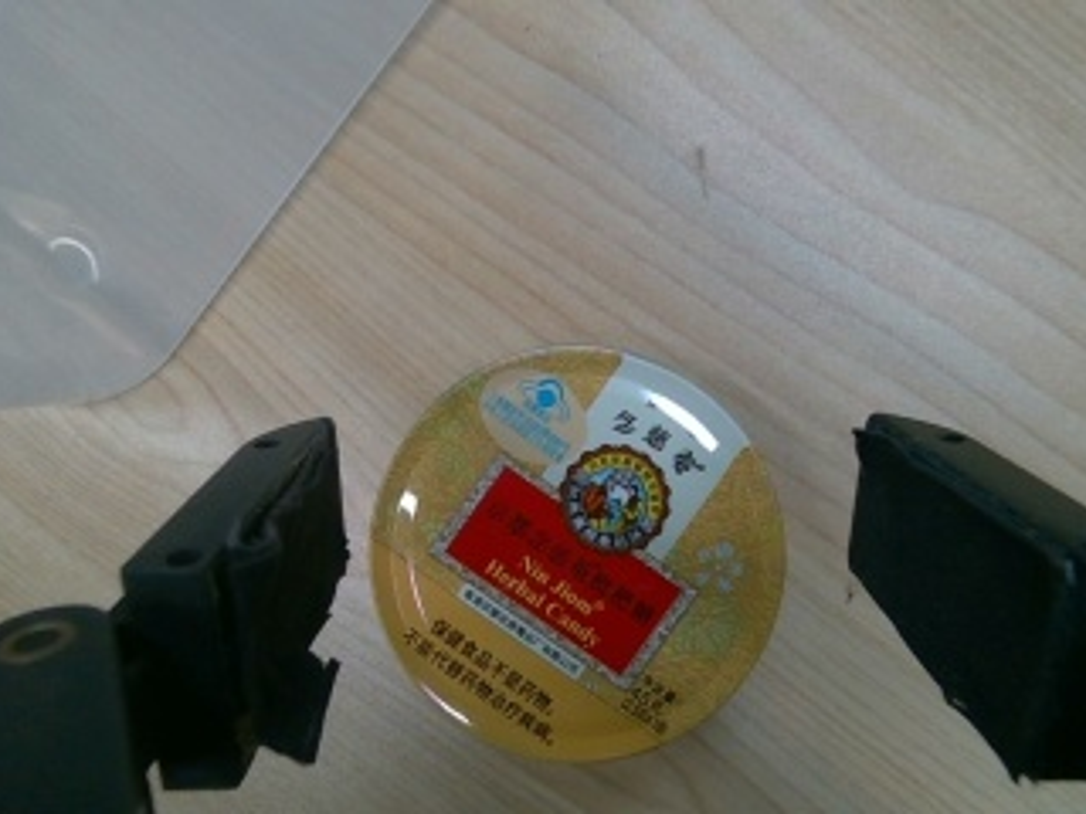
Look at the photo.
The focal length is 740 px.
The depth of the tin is 12.3 cm.
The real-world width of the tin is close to 6.8 cm.
